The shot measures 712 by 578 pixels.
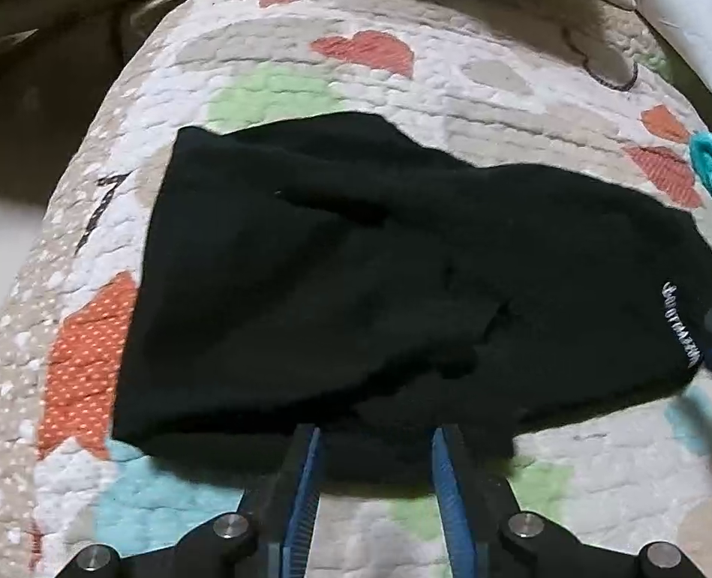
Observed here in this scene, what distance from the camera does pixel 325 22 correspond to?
0.388 m

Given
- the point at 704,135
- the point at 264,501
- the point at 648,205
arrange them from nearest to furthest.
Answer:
the point at 264,501, the point at 648,205, the point at 704,135

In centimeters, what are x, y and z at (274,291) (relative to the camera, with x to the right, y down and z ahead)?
(-3.6, 0.1, 20.1)

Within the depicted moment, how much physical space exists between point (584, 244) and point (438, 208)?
100 millimetres

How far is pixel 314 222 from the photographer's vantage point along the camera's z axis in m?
0.223

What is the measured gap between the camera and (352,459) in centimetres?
17.6

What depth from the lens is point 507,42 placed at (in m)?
0.435

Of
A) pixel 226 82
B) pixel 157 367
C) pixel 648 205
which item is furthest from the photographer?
pixel 226 82

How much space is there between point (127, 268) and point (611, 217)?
295 mm

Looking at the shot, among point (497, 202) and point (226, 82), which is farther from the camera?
point (226, 82)

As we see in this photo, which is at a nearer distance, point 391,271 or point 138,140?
point 391,271

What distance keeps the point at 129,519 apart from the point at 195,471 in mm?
38

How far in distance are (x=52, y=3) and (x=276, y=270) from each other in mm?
494

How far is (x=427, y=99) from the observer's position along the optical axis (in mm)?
351

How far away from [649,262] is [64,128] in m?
0.944

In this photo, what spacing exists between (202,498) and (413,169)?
208 millimetres

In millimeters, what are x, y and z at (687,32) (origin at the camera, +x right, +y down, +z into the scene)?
(431, -352, 423)

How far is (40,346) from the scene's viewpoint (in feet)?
0.674

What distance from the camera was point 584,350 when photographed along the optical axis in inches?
9.58

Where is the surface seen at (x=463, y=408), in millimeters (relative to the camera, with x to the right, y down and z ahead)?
(45, 50, 185)

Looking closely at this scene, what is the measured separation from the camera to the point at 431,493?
0.627 ft

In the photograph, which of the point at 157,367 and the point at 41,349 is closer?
the point at 157,367

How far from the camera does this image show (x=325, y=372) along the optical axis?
6.94 inches
